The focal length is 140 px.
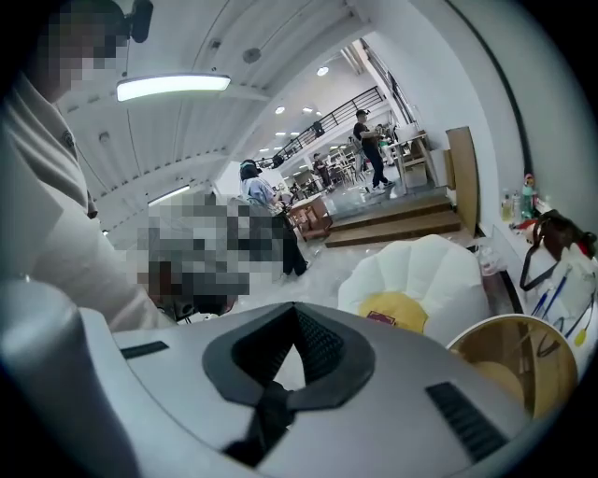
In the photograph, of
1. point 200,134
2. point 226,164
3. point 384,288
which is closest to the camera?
point 384,288

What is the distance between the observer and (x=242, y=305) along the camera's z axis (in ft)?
6.270

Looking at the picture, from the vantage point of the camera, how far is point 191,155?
8.044 feet

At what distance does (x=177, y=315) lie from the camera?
163 mm

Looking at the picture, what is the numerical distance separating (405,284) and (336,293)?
0.709 meters

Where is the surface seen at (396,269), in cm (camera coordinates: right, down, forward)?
(64.4, 21.9, 80.6)

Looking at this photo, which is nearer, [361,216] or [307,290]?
[307,290]

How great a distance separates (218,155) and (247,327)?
4099 millimetres

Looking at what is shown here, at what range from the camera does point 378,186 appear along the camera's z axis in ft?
8.829

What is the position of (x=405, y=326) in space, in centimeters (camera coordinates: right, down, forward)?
(55.5, 46.6, 55.0)

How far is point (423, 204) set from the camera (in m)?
1.423

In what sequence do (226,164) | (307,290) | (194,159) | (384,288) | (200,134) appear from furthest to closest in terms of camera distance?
(226,164)
(194,159)
(200,134)
(307,290)
(384,288)

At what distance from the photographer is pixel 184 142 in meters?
1.945

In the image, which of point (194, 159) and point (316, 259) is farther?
point (194, 159)

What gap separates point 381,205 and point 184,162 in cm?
406.0

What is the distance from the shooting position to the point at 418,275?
668mm

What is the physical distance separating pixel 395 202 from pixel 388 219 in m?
0.395

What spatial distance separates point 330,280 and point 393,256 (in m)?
0.847

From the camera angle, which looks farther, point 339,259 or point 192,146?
point 192,146

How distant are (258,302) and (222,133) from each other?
3.314 metres

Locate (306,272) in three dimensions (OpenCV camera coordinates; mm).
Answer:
(111, 508, 1941)

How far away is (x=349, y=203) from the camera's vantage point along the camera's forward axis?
281.0 centimetres

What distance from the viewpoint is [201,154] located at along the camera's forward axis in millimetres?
2698
